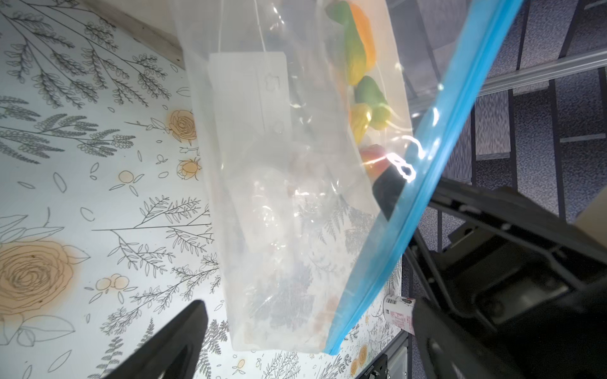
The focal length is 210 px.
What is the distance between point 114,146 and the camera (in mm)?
166

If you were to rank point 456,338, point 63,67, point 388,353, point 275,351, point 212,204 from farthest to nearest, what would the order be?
point 388,353, point 275,351, point 212,204, point 63,67, point 456,338

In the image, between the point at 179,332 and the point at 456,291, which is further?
the point at 456,291

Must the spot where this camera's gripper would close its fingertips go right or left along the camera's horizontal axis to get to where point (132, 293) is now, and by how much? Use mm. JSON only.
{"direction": "left", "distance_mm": 142}

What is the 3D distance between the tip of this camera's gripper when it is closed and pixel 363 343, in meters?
0.485

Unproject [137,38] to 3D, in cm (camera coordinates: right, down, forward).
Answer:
(-14.0, -11.7, 17.7)

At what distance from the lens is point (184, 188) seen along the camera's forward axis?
0.204m

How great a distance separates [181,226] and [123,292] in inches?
2.38

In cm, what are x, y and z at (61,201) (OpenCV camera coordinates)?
(-16.7, 0.9, 14.5)

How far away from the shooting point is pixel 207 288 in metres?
0.218

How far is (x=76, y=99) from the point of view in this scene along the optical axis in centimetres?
15.1

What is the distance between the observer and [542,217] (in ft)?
0.270

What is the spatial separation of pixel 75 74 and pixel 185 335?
0.615ft

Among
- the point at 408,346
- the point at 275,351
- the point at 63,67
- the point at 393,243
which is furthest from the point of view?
the point at 408,346

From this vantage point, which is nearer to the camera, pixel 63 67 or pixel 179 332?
pixel 179 332

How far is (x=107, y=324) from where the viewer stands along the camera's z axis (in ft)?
0.528

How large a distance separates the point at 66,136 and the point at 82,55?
5.7 cm

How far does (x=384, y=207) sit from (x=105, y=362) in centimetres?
22.8

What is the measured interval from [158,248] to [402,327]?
576 mm

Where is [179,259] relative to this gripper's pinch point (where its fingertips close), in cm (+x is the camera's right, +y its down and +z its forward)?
(-12.0, 1.2, 10.4)

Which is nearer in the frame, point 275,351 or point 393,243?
point 393,243

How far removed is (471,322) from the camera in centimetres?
9.4

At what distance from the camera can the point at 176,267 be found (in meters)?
0.197

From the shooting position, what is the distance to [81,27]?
0.153 m

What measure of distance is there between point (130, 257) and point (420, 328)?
20.8 cm

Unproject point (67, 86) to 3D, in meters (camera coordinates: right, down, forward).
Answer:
(-0.166, -0.066, 0.148)

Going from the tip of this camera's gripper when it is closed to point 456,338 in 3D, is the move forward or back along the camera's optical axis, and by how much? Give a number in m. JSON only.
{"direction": "back", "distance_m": 0.025}
